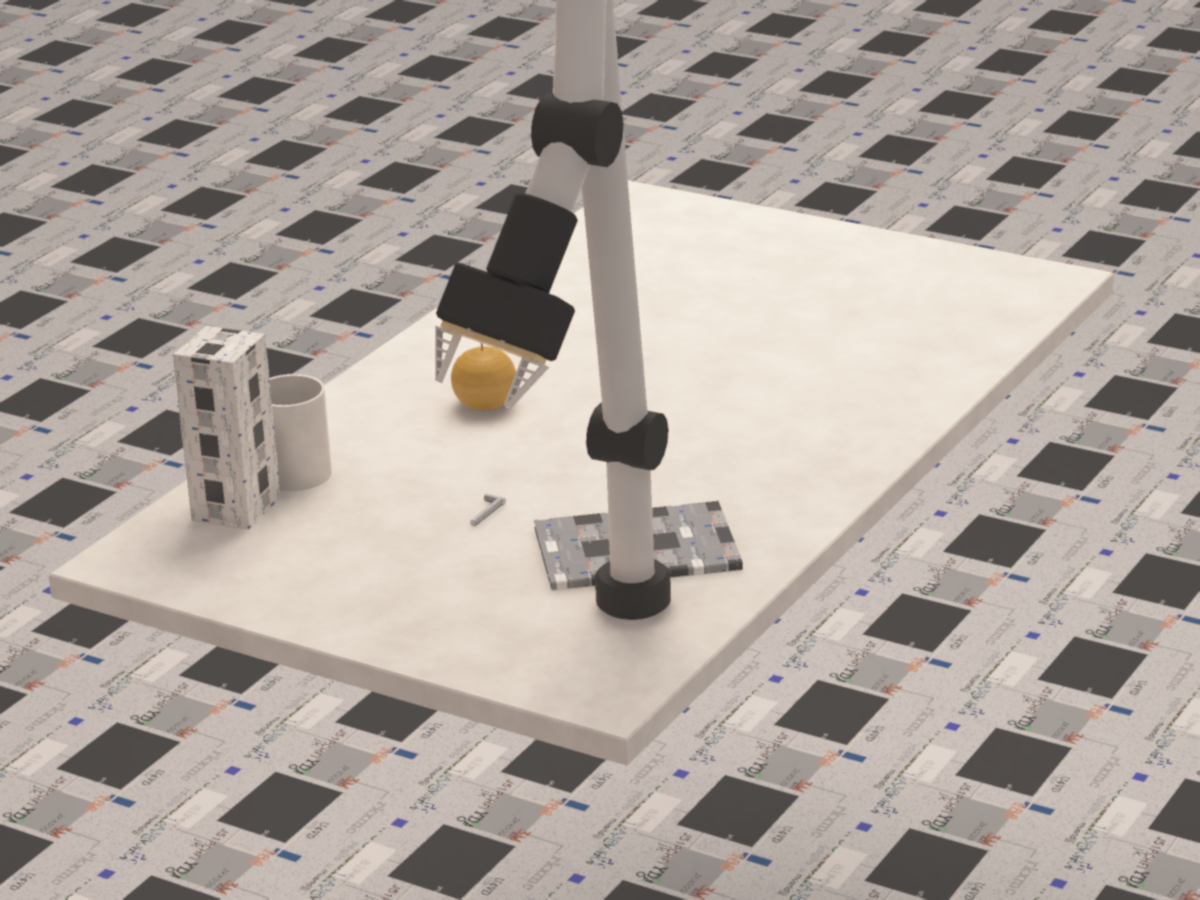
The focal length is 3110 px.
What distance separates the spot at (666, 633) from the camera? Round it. 303 cm
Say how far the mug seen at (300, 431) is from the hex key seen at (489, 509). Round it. 22 cm
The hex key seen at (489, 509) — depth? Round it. 326 cm
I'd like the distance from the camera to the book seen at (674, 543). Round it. 317 cm
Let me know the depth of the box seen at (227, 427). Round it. 320 cm
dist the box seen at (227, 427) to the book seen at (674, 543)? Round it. 48 cm
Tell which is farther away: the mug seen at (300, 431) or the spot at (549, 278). The mug seen at (300, 431)
